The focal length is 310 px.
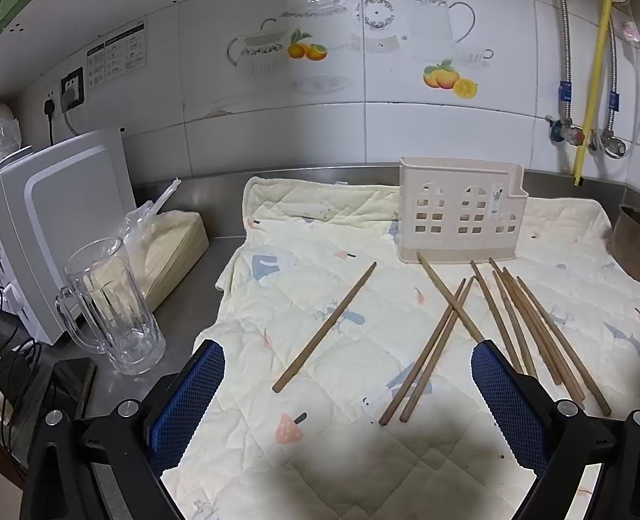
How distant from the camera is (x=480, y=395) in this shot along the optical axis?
228mm

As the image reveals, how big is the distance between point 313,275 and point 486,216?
25.5 centimetres

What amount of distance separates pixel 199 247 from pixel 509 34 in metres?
0.68

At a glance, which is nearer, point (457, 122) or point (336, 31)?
point (336, 31)

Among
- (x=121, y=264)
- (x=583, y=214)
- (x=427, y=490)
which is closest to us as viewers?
(x=427, y=490)

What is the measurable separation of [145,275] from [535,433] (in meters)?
0.43

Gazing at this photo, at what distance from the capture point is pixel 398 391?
0.25 meters

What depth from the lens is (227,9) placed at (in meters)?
0.38

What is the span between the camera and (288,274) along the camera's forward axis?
1.385 ft

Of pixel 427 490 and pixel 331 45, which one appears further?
pixel 331 45

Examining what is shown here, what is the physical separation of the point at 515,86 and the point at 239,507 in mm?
685

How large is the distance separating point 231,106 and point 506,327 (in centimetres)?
53.6

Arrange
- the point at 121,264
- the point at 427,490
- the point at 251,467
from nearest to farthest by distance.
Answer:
the point at 427,490
the point at 251,467
the point at 121,264

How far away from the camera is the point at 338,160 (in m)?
0.52

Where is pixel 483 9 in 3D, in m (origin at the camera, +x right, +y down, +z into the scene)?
(0.271, -0.439, 0.341)

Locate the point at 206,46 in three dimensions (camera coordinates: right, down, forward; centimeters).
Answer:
(-21.0, -37.3, 41.9)

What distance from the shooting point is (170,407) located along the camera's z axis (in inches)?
2.75

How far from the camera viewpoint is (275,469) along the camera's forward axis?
191 millimetres

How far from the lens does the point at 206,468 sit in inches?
7.44

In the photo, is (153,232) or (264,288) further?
(153,232)

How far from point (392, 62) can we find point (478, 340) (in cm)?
43.8

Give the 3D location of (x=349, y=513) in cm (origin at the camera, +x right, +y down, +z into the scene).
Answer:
(1.5, 17.3, 15.7)

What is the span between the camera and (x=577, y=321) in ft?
0.90
